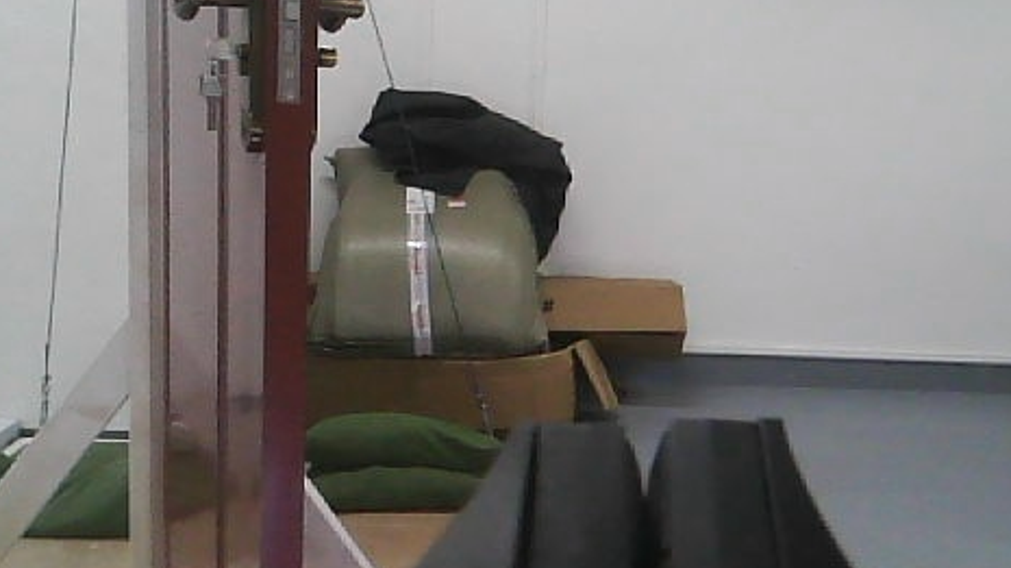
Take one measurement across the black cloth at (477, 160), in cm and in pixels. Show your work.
Physical size ≈ 59.6 cm
Opposite edges: (375, 106), (561, 206)
Apparent size = √((561 − 375)² + (206 − 106)²) = 211 px
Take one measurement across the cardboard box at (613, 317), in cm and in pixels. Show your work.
Physical size ≈ 22.3 cm
Opposite edges: (613, 279), (613, 355)
Apparent size = 355 − 279 = 76 px
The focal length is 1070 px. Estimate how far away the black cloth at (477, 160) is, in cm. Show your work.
Depth = focal length × physical size / apparent size = 1070 × 59.6 / 211 = 302.2 cm
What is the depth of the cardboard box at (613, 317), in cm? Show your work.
Depth = focal length × physical size / apparent size = 1070 × 22.3 / 76 = 314.0 cm
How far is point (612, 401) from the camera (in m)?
2.97
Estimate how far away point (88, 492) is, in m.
2.23
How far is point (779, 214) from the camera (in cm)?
340.6
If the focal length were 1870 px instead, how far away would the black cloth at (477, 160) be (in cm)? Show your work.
Depth = focal length × physical size / apparent size = 1870 × 59.6 / 211 = 528.2 cm
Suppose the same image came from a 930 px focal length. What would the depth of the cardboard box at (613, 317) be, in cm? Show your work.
Depth = focal length × physical size / apparent size = 930 × 22.3 / 76 = 272.9 cm
